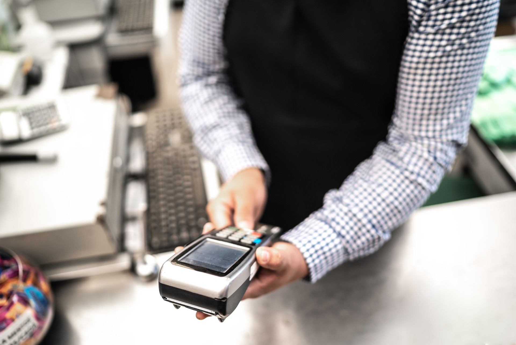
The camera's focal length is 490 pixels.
(1) Range to the shirt cuff at x=316, y=246 (mm)?
Solution: 689 mm
(2) Tell me if the black computer keyboard at x=173, y=182 is farther away than the black rubber terminal base.
Solution: yes
(3) Estimate the camera's range to the terminal display screen. I need it in mm.
Solution: 577 mm
(4) From the camera's viewpoint, is the surface at x=425, y=281 closer in than the surface at x=185, y=152?
Solution: yes
(5) So how far away from us is the surface at x=128, y=226 in this picture (mm)?
Solution: 860 mm
